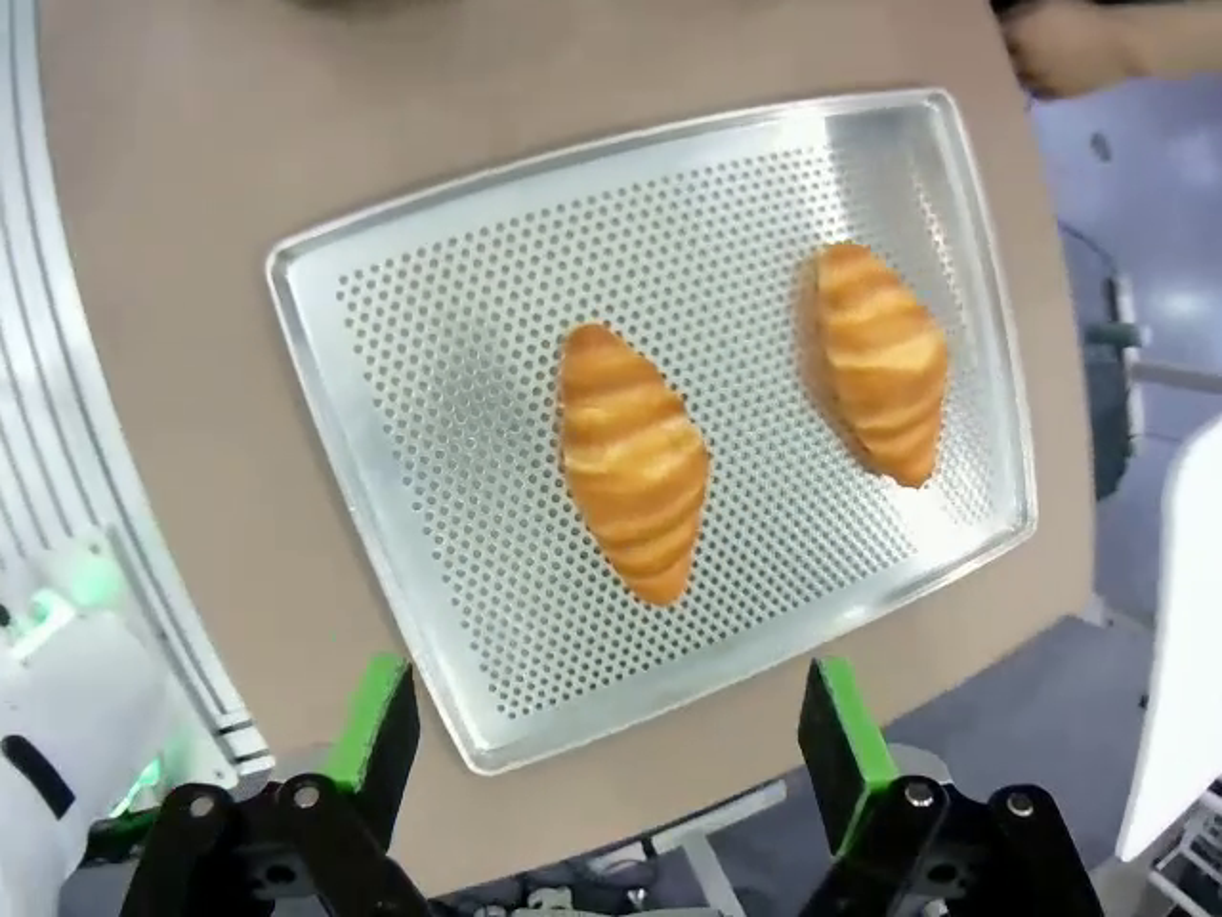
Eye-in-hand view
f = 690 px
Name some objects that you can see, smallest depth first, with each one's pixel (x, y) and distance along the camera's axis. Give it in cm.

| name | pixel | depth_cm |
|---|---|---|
| golden croissant | [636, 465] | 31.3 |
| perforated metal tray | [422, 331] | 32.6 |
| golden croissant | [884, 356] | 33.2 |

